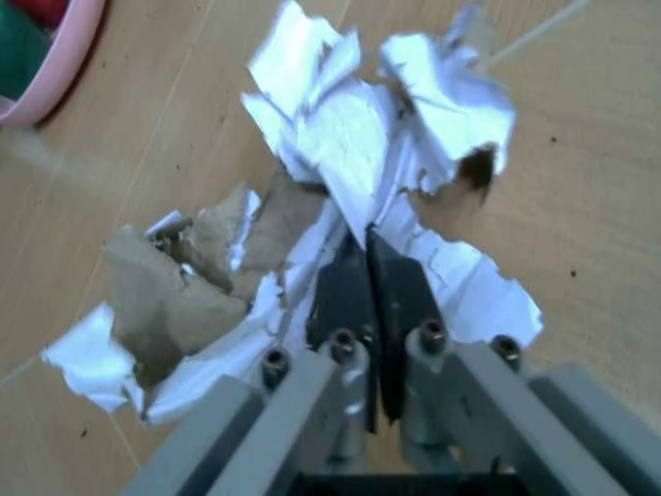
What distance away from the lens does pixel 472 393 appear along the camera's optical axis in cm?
7.3

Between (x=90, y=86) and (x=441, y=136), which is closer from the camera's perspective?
(x=441, y=136)

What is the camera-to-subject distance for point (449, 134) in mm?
123

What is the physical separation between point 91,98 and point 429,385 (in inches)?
15.39

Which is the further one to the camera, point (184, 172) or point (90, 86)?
point (90, 86)

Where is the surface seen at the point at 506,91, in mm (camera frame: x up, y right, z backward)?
(53, 79, -146)

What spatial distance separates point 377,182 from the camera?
138mm

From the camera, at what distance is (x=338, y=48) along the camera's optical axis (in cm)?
14.4

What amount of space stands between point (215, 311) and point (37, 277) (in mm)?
255

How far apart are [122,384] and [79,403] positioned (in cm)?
13.6

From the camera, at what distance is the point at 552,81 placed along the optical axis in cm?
13.8

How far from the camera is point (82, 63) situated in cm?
36.8

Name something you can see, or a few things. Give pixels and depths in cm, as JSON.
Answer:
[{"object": "floor", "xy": [577, 155], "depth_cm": 12.7}, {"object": "torn paper wad", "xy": [341, 155], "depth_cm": 13.7}]

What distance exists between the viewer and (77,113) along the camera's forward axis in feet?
1.13

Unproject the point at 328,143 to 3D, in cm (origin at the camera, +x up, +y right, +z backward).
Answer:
(3.4, 0.1, -13.9)

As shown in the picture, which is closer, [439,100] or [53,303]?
[439,100]

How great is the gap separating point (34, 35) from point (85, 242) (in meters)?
0.26

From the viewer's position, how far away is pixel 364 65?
0.610ft
